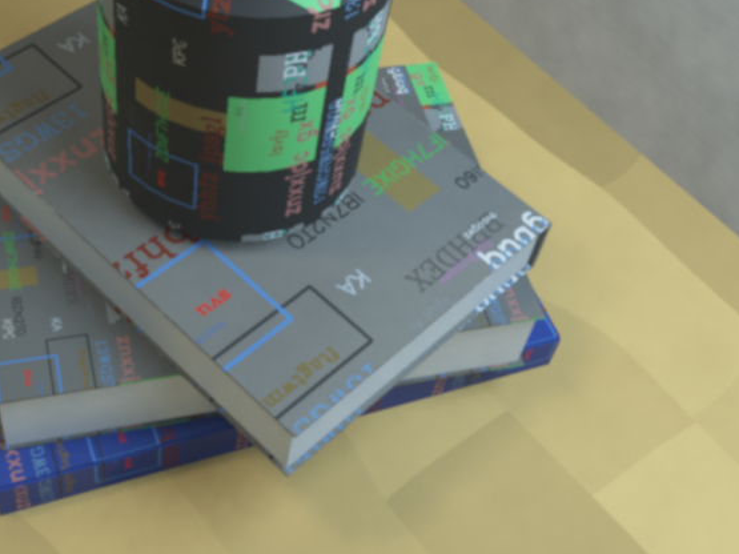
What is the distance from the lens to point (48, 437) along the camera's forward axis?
0.39 metres

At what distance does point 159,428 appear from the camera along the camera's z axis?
15.56 inches

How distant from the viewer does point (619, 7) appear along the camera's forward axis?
80.3 cm

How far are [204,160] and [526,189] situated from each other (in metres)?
0.20

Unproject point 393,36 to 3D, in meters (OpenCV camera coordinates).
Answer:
(0.011, -0.111, 0.552)

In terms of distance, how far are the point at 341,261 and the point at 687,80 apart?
480mm

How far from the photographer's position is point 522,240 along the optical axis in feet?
1.29

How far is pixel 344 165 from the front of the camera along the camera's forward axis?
0.37 m

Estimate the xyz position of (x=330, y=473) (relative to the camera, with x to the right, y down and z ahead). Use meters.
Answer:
(-0.013, 0.068, 0.415)

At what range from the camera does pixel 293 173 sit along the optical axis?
0.35 metres

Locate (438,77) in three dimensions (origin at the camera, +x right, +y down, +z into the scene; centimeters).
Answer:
(2.7, -7.8, 47.0)

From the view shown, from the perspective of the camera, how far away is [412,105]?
45.8cm

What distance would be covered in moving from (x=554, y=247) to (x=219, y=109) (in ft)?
0.68

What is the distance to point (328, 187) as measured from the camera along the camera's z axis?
0.37 meters

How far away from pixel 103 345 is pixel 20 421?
1.37 inches

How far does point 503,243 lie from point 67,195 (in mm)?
141

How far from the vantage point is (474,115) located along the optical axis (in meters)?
0.53
